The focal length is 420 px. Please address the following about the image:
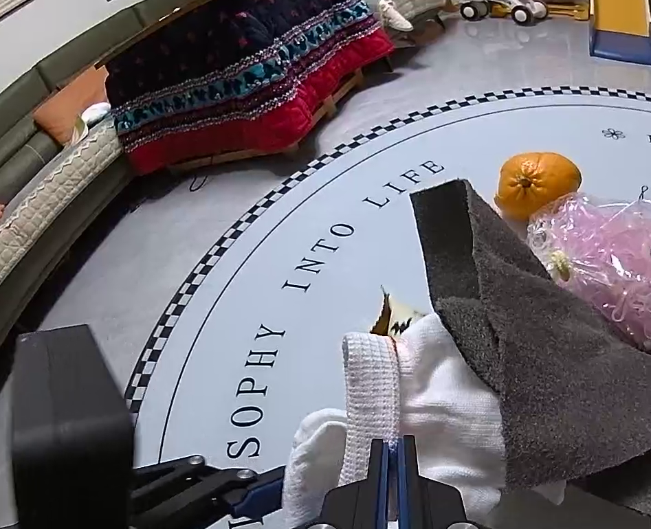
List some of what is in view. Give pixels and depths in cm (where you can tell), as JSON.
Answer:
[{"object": "grey cloth", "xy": [564, 379], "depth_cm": 14.0}, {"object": "pink plastic bag", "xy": [632, 268], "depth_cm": 16.3}, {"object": "sofa", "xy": [15, 209]}, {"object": "quilted low table", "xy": [256, 71], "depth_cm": 124.1}]

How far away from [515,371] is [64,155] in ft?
6.639

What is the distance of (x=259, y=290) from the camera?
34.9 cm

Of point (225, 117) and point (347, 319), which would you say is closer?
point (347, 319)

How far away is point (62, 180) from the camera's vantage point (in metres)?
1.482

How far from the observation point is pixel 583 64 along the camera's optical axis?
1550 mm

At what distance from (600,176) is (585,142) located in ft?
0.208

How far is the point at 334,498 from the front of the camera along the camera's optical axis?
0.290 ft

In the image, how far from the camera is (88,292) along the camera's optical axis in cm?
149.5

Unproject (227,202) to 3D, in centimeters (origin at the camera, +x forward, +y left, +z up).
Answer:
(149.6, 35.6, 23.1)

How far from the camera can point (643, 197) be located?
27.6 centimetres

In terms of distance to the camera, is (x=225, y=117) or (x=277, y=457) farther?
(x=225, y=117)

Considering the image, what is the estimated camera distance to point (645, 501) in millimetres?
107

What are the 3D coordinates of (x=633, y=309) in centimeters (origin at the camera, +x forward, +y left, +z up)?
(16.0, -14.3, -1.5)

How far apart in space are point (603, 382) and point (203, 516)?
18.1 cm

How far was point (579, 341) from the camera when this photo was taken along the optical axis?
0.153m

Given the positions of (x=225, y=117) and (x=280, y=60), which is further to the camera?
(x=225, y=117)

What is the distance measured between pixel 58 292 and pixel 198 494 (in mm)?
1885
